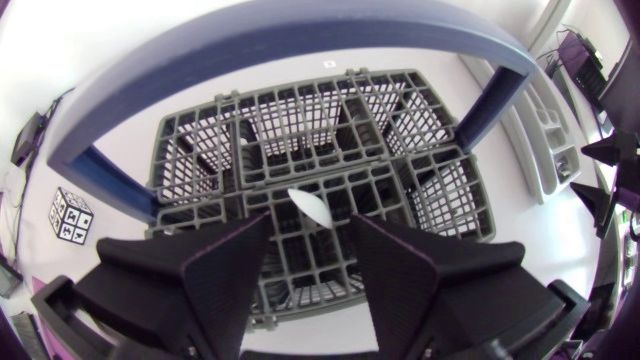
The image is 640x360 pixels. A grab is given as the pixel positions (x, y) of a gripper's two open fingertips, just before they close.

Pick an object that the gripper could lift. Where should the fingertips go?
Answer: [[290, 233], [332, 190]]

